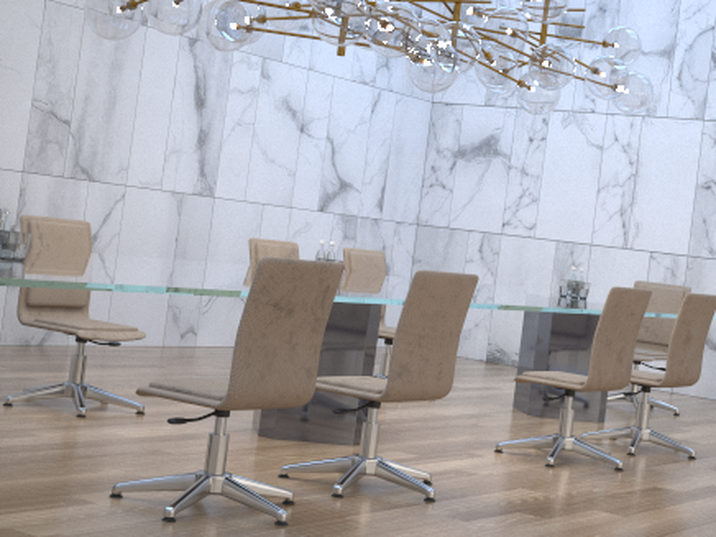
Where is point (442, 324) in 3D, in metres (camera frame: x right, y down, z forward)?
(0.37, 0.25, 6.44)

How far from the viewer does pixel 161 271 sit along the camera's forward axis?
266 inches

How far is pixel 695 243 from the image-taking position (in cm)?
1296

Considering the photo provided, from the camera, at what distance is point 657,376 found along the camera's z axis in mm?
8750

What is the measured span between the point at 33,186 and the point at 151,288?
18.6 ft

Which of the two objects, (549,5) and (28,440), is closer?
(28,440)

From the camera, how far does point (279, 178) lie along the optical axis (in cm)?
1301

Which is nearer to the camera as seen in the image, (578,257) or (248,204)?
(248,204)

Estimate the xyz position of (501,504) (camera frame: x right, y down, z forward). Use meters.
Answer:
(0.64, 1.04, 6.46)

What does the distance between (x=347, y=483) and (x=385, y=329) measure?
13.2 ft

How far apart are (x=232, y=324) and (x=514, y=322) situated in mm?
2882

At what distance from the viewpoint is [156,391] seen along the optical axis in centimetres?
566

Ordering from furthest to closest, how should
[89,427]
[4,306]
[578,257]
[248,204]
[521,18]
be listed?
[578,257] → [248,204] → [4,306] → [521,18] → [89,427]

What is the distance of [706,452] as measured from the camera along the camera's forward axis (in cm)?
904

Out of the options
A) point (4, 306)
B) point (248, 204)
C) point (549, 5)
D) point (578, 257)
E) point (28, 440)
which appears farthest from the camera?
point (578, 257)

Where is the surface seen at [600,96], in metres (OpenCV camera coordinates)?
(1.52, -1.09, 9.04)

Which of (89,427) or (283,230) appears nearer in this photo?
(89,427)

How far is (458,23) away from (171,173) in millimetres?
4690

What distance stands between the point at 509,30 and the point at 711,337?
5018 millimetres

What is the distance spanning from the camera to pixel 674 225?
516 inches

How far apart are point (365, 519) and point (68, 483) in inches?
46.5

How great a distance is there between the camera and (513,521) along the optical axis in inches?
240

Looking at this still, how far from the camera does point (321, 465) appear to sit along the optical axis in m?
6.59
